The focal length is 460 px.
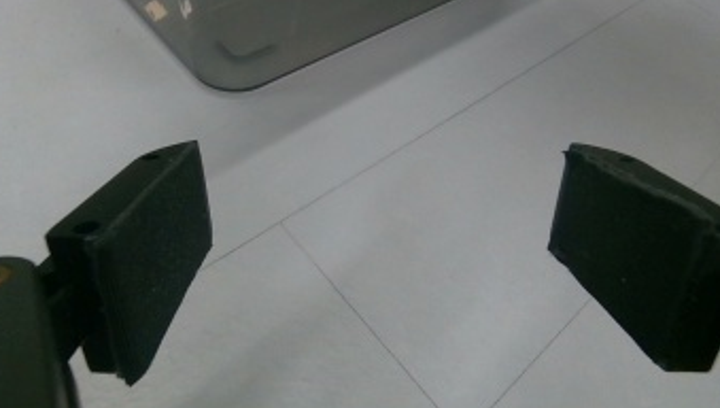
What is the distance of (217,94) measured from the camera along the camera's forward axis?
7.89 inches

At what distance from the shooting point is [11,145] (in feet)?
0.561

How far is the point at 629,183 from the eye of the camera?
83mm

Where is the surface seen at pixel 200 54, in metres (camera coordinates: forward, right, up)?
(0.184, -0.064, 0.060)

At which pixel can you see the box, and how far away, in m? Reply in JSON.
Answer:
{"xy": [304, 7], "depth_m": 0.190}

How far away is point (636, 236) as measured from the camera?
82 millimetres

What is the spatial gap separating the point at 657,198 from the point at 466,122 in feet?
0.461

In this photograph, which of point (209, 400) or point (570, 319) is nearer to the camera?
point (209, 400)

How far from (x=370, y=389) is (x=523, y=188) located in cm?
10.7

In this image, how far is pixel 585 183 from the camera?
9.4cm

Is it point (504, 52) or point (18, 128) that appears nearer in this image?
point (18, 128)

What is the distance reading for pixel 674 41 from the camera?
276mm

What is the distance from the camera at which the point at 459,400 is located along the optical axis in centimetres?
14.3

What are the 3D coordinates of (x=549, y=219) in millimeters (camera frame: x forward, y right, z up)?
(189, 77, -7)

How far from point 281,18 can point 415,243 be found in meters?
0.105

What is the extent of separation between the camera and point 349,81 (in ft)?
0.710

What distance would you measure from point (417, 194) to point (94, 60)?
15.3 cm

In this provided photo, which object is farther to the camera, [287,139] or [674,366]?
[287,139]
